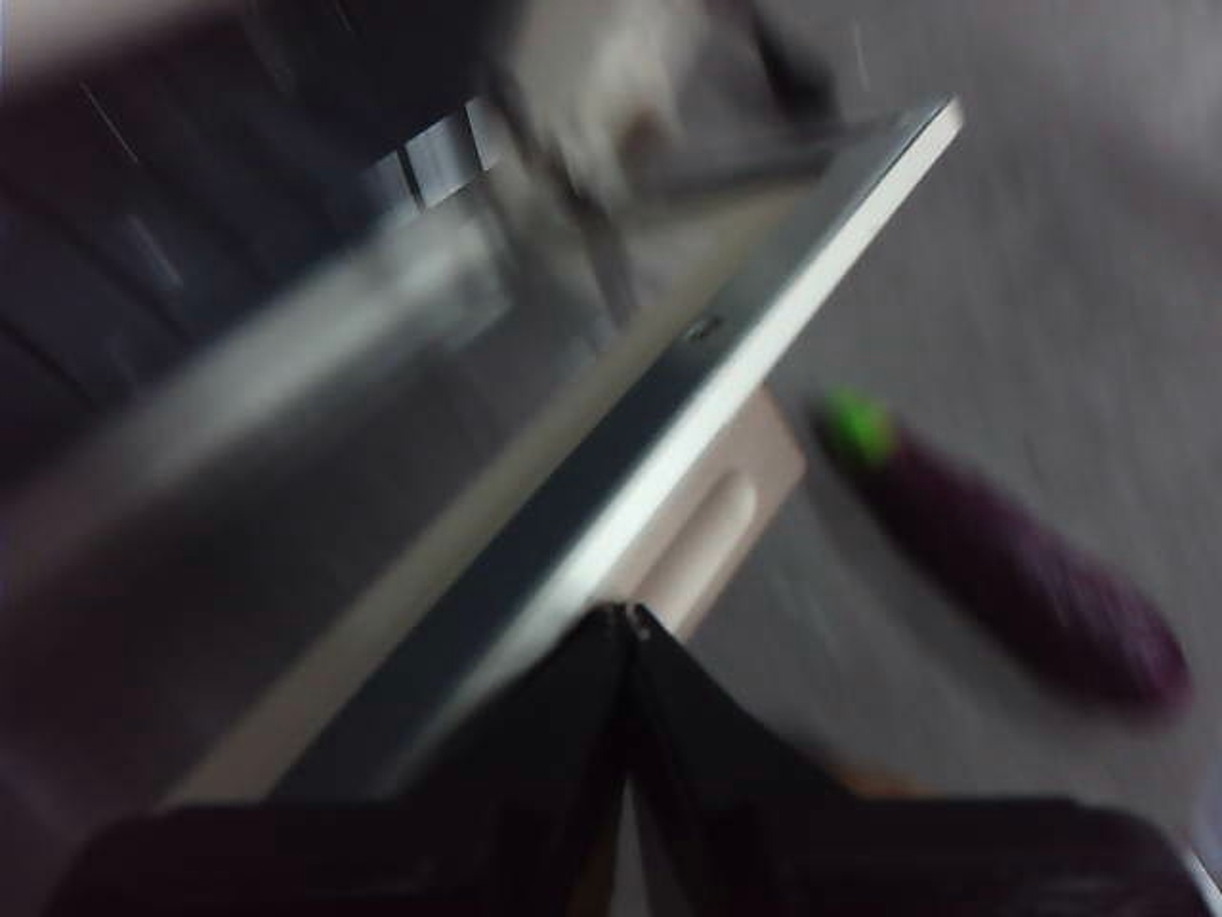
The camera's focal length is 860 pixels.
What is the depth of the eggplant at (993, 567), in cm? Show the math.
True size ~ 4.4 cm
Opposite edges: (965, 608), (1030, 516)
Size in the image = sqrt((1030 - 965)**2 + (608 - 516)**2) = 113 px
Depth = focal length * true size / size in the image = 860 * 4.4 / 113 = 33.5 cm
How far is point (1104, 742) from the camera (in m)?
0.33
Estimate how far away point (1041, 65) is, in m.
0.51
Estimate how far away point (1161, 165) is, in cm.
49.4
